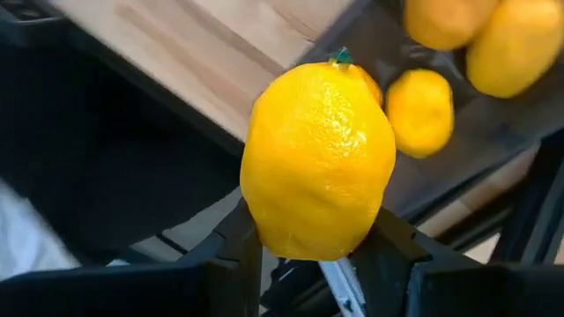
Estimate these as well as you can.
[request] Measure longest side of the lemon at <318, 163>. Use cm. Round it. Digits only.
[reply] 6
